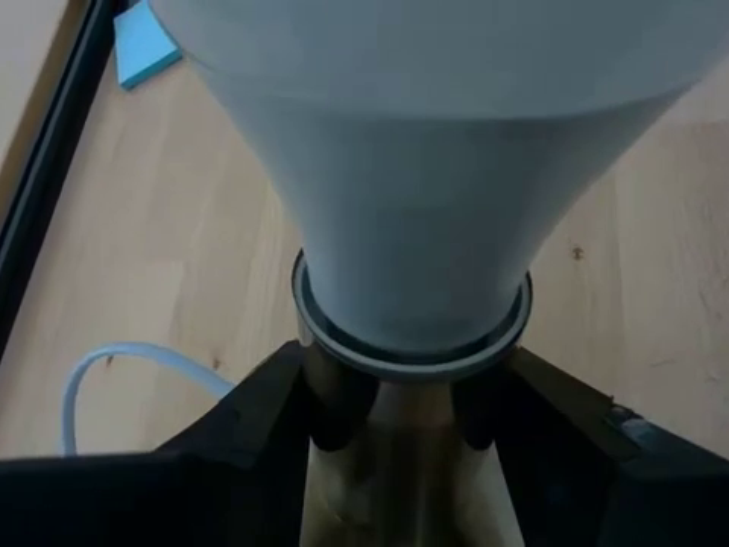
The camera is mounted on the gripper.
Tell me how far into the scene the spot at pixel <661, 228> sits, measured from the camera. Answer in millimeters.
Roughly 191 mm.
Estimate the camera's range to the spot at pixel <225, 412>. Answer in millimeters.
Roughly 71 mm.
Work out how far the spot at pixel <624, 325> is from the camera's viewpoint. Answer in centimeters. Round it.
Roughly 18 cm.
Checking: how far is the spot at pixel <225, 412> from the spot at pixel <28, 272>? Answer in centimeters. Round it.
Roughly 31 cm.
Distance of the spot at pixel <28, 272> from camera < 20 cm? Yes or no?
No.
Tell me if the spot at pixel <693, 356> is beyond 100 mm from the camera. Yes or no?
Yes.
